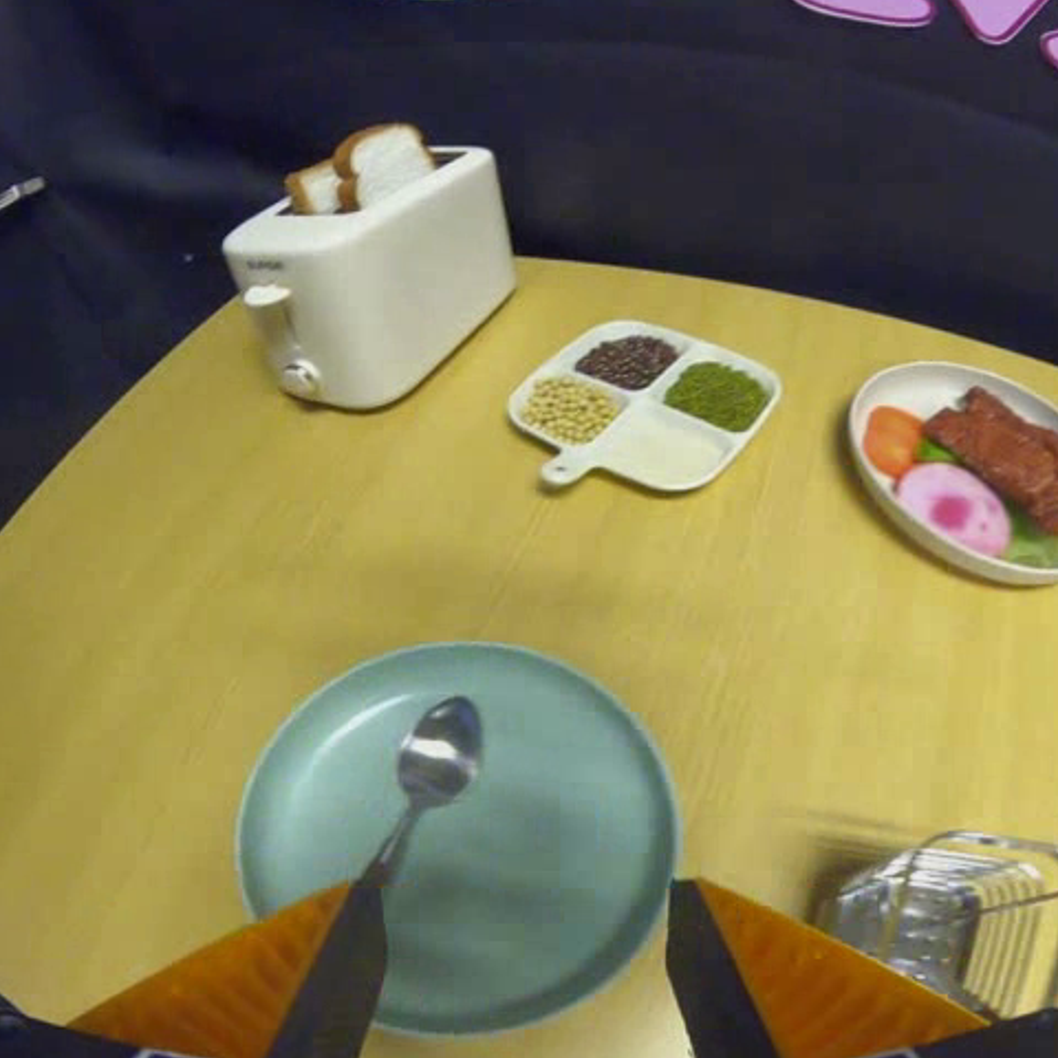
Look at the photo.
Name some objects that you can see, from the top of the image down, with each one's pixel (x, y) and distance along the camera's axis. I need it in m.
- bread slice: [373, 164]; 0.399 m
- white toaster: [355, 309]; 0.422 m
- white divided dish: [649, 444]; 0.440 m
- metal spoon: [441, 754]; 0.336 m
- teal plate: [516, 900]; 0.293 m

